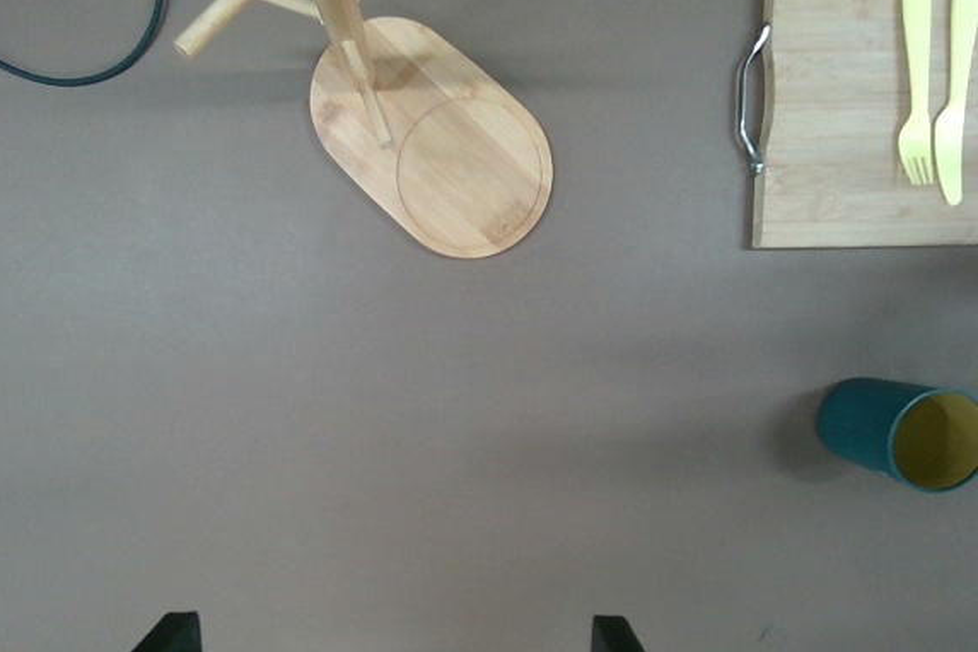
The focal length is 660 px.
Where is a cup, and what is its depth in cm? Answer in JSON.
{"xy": [927, 442], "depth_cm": 55.2}
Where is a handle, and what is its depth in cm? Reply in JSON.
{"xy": [767, 29], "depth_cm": 52.9}
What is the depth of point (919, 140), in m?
0.538
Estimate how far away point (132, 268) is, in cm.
56.3
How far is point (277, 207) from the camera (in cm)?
55.7
